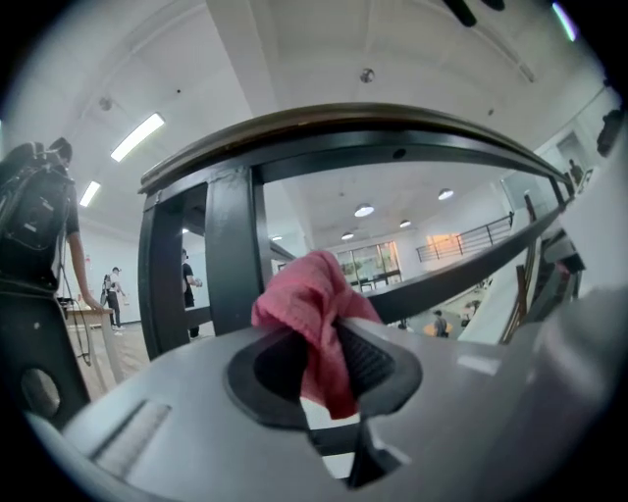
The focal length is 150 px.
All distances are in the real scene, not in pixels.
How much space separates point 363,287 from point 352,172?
567.7cm

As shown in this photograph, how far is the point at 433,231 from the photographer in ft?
18.22

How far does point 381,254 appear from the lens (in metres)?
7.28

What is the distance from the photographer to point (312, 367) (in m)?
0.09

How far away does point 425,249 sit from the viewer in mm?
6089

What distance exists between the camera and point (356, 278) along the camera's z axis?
7130 mm

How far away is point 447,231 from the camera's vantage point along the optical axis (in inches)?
188.40

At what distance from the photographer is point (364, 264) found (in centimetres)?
729.0

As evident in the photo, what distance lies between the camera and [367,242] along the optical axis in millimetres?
7495

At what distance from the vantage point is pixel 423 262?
626.9cm

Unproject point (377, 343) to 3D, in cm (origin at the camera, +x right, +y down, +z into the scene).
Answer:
(3.2, 5.1, 6.4)

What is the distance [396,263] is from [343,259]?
2787mm

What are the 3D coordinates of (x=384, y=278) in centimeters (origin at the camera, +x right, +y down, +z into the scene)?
(358.0, 182.4, 719.5)

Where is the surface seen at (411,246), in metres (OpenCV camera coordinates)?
(4.851, 0.128, 6.700)
